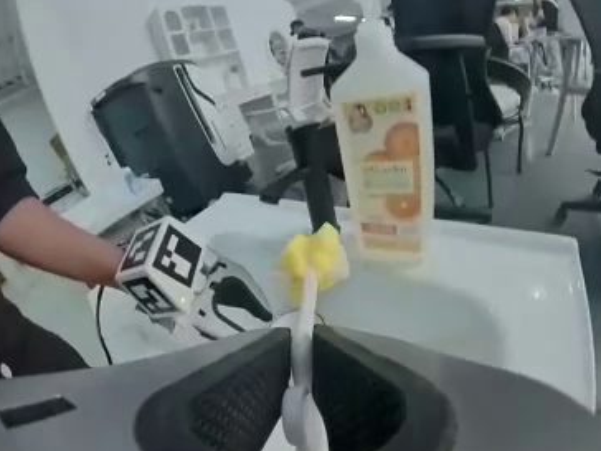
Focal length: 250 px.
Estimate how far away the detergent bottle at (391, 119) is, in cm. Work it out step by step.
Physical size ~ 9.4 cm
Opposite edges: (336, 123), (430, 117)
Size in pixels = sqrt((430 - 336)**2 + (123 - 117)**2) = 94 px
Distance from the camera = focal length * physical size / size in pixels = 250 * 9.4 / 94 = 25.0 cm
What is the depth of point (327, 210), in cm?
38.1
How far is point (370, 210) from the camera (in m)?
0.291
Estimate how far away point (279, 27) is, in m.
3.559
